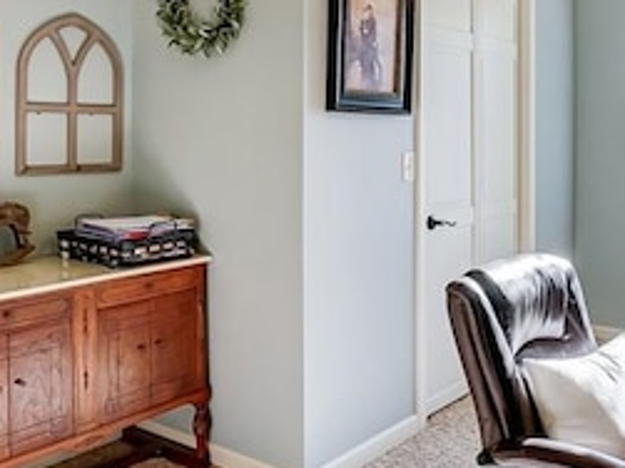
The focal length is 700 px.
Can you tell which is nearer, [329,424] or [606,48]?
[329,424]

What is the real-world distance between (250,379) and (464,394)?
1168mm

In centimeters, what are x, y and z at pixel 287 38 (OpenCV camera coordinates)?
(-8, -71, 257)

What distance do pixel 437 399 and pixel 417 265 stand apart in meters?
0.69

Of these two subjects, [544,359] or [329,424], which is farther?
[329,424]

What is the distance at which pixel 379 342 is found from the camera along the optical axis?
9.75 feet

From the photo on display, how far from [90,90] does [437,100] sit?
1.44m

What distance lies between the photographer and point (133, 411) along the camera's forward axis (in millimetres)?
2873

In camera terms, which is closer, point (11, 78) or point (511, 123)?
point (11, 78)

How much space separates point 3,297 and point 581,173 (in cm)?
306

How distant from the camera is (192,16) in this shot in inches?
114

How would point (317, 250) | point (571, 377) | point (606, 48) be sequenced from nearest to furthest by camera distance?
point (571, 377) → point (317, 250) → point (606, 48)

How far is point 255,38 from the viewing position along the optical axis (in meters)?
2.69

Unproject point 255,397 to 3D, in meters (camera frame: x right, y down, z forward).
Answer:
(-0.18, 0.59, 2.88)

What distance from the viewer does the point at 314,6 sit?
8.35ft

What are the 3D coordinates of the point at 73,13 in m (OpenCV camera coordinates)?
(-0.93, -0.91, 3.09)

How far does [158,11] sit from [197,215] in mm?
857

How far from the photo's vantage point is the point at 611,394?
153 centimetres

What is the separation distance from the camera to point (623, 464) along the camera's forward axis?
4.45 feet

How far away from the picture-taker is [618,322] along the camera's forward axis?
13.3ft

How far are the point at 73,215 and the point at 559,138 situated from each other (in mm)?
2546

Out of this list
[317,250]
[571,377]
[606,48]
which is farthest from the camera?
[606,48]

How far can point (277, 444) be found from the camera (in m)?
2.82
